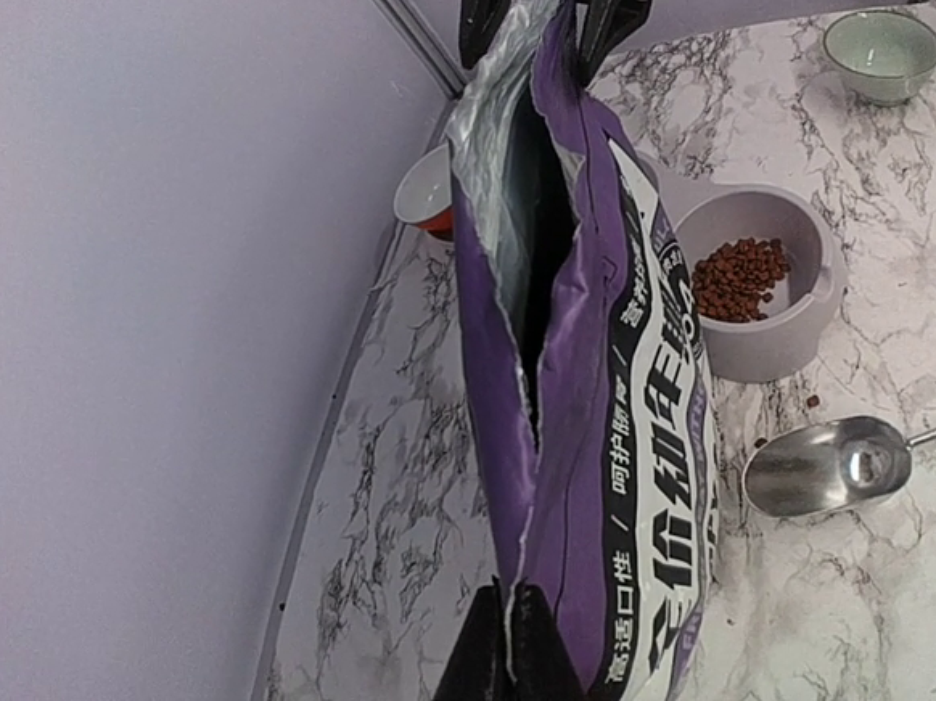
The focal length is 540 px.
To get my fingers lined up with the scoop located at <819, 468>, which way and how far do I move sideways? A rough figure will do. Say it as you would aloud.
right nineteen centimetres

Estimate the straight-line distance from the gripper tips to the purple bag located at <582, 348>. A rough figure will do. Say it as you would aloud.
six centimetres

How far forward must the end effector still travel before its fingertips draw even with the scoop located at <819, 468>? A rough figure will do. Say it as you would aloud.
sixteen centimetres

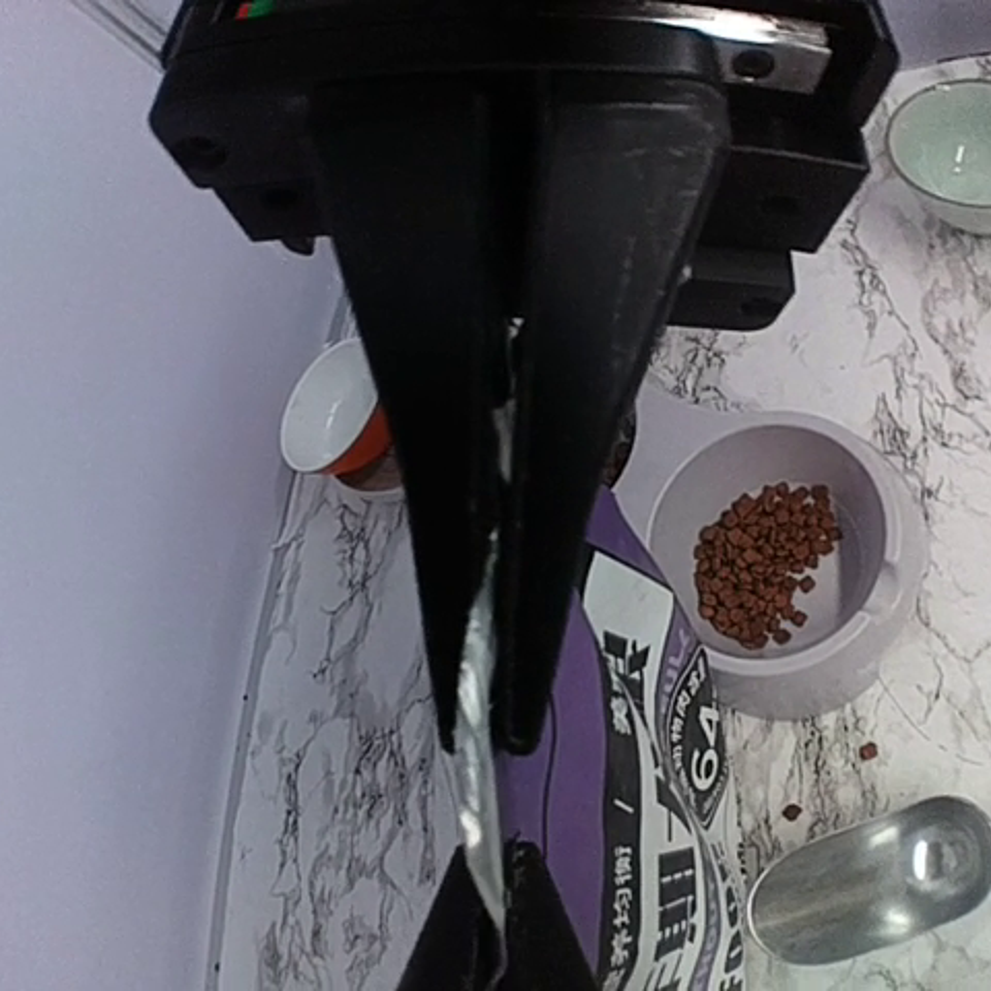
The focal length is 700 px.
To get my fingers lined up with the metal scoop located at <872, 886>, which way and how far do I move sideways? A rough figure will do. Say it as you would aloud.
right sixteen centimetres

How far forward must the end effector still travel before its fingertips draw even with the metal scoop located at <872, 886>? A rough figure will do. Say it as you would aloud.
nine centimetres

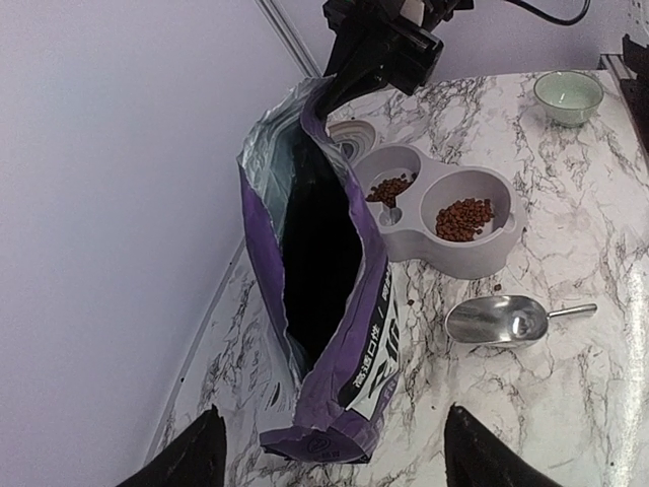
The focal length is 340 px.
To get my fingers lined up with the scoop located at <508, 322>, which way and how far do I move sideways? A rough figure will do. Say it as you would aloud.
right eighteen centimetres

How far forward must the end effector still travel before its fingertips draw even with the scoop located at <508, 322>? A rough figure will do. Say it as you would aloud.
twenty centimetres

